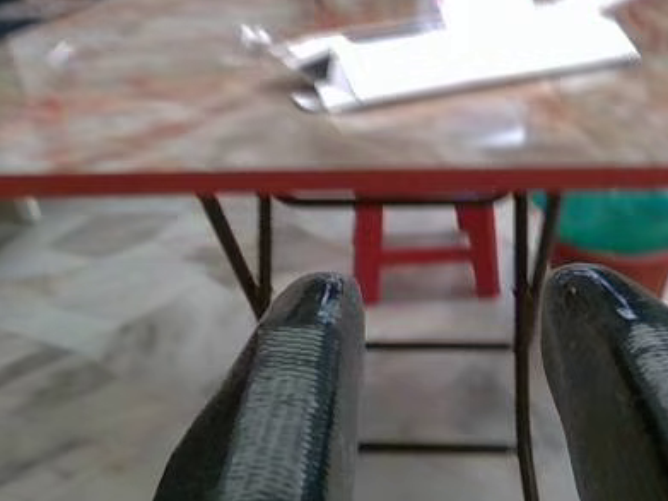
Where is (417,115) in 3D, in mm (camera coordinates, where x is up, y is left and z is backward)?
(96, -60, -485)

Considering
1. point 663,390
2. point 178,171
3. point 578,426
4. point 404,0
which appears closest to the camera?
point 663,390

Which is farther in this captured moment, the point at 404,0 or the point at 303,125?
the point at 404,0

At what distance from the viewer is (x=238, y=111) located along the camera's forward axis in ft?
1.73

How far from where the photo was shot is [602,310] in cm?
7.8

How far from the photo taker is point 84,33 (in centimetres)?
84.0

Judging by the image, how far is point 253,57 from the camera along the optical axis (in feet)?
2.19

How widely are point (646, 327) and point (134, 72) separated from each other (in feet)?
2.11

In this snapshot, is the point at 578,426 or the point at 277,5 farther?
the point at 277,5

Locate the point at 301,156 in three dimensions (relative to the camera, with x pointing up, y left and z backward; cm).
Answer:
(5.9, 2.0, -44.0)

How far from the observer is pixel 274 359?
69 mm

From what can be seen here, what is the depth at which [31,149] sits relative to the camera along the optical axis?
1.637 ft

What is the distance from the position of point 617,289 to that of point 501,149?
1.159 ft

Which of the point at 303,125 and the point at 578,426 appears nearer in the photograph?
the point at 578,426

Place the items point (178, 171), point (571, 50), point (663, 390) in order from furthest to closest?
point (571, 50) > point (178, 171) > point (663, 390)

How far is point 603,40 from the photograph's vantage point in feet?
1.92

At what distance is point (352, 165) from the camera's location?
41.9 centimetres

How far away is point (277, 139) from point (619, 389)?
0.42m

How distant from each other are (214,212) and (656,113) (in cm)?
53.4

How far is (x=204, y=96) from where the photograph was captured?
56.9cm

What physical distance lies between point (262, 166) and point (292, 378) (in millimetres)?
370

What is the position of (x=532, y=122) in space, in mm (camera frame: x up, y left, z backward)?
(87, -135, -460)
